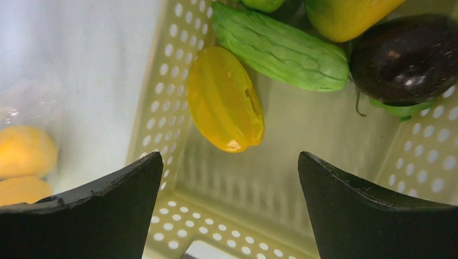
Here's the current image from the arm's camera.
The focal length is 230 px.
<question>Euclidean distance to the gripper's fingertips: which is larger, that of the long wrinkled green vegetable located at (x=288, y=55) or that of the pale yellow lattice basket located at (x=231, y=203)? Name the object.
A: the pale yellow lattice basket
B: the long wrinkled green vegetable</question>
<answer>A</answer>
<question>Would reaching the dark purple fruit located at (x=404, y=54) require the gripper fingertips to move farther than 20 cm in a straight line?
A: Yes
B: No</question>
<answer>B</answer>
